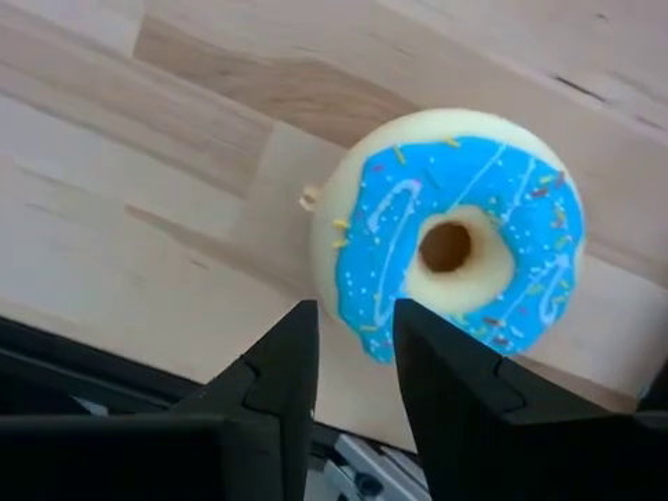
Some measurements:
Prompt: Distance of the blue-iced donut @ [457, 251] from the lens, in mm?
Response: 149 mm

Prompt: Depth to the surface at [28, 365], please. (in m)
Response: 0.154 m

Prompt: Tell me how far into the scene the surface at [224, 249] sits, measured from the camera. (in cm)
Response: 15.4 cm

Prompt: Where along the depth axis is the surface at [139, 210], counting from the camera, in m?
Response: 0.147 m

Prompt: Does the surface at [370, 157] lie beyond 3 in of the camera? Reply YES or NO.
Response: YES

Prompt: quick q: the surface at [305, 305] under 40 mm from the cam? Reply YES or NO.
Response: NO

